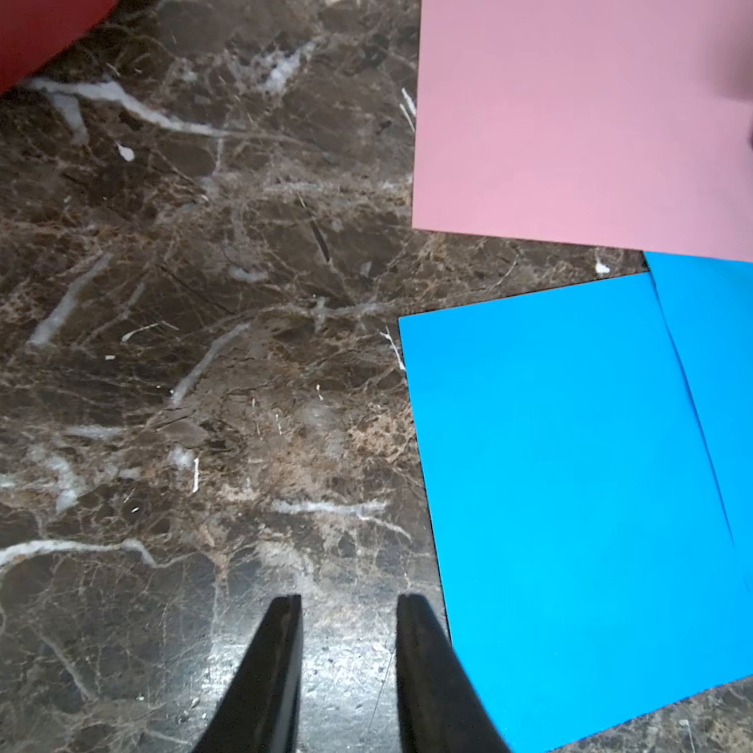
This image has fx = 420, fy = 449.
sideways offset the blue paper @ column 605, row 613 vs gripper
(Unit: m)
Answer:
Estimate: 0.120 m to the right.
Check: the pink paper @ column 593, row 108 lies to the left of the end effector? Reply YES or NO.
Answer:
NO.
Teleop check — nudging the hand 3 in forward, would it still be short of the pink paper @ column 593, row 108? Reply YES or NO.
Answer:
YES.
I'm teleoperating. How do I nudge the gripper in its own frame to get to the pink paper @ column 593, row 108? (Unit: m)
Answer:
Move the gripper 0.112 m to the right, 0.104 m up and 0.161 m forward.
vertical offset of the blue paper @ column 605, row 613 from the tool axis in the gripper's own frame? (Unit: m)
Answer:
The gripper's vertical error to the blue paper @ column 605, row 613, expressed in its own frame, is 0.092 m down.
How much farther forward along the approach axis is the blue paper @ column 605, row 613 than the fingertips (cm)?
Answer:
The blue paper @ column 605, row 613: 6.5 cm.
